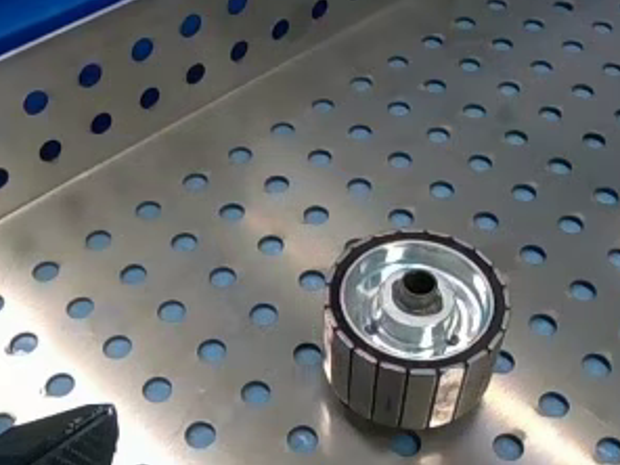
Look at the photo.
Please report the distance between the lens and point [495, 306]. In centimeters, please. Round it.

17 cm

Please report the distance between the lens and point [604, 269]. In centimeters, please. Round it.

22 cm

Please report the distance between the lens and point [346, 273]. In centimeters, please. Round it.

18 cm

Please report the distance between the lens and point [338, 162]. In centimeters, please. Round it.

24 cm

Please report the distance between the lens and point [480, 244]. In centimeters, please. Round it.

22 cm

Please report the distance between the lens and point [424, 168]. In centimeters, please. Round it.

24 cm

